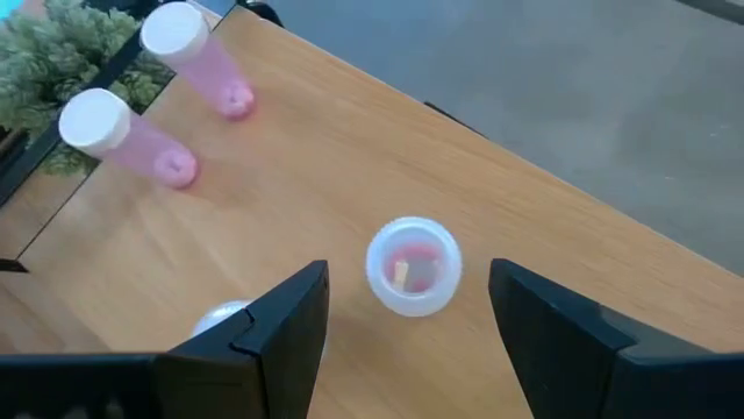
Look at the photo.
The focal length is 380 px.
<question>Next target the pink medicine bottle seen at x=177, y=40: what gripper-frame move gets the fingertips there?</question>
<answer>Left by 9.6 cm, up by 6.7 cm, forward by 7.6 cm.</answer>
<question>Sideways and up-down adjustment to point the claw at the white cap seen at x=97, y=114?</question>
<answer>Left by 12.5 cm, up by 3.9 cm.</answer>
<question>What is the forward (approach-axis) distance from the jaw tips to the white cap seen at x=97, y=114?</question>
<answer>5.9 cm.</answer>
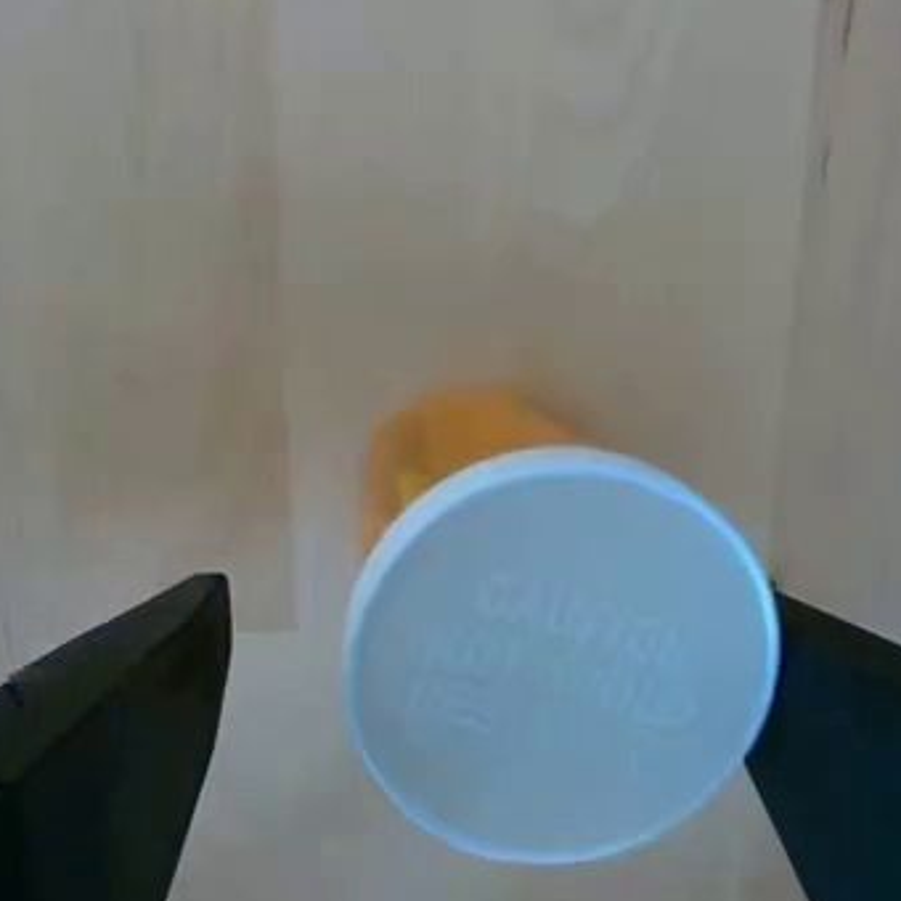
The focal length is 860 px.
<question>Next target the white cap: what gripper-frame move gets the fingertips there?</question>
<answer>Right by 0.4 cm, up by 1.4 cm, back by 2.4 cm.</answer>
